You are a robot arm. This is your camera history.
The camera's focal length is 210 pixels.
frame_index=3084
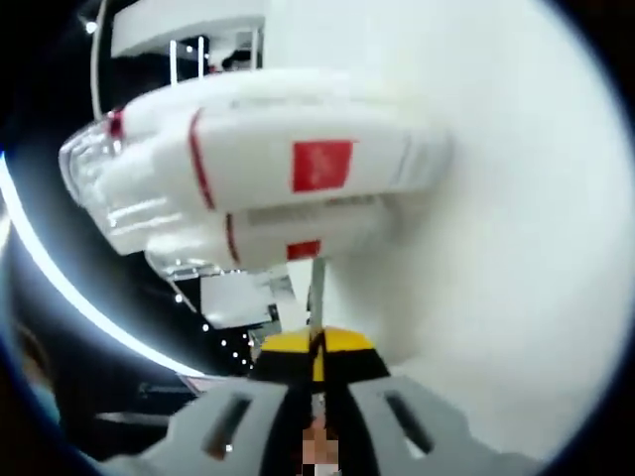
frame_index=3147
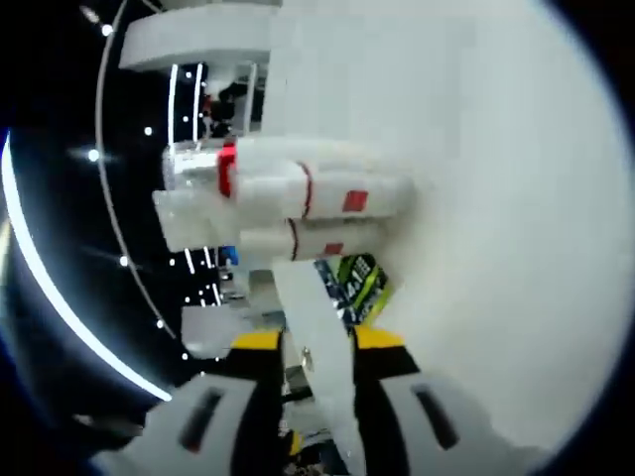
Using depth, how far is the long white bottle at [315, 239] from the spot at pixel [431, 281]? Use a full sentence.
distance from the long white bottle at [315, 239] to the spot at pixel [431, 281] is roughly 8.7 cm
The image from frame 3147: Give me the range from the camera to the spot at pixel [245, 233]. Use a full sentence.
The range from the camera to the spot at pixel [245, 233] is 14.1 cm.
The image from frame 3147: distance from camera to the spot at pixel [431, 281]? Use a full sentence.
Relative to the camera, the spot at pixel [431, 281] sits at a depth of 12.8 cm.
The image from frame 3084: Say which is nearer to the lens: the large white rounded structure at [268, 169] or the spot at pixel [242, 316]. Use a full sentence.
Between the large white rounded structure at [268, 169] and the spot at pixel [242, 316], the one that comes first in depth is the large white rounded structure at [268, 169].
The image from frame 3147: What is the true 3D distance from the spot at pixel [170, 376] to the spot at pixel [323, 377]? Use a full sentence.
The distance of the spot at pixel [170, 376] from the spot at pixel [323, 377] is about 452.4 cm.
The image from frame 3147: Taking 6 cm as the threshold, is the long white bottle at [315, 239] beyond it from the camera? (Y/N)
Y.
